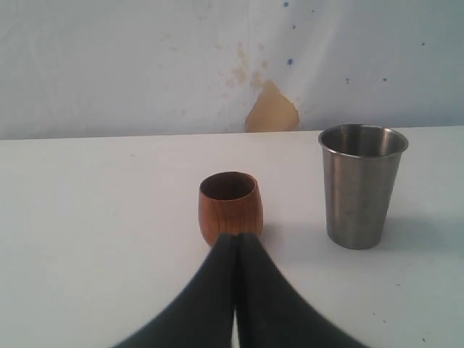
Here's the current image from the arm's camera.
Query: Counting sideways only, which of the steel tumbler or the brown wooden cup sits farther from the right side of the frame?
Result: the brown wooden cup
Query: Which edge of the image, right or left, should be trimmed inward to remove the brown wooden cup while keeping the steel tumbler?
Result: left
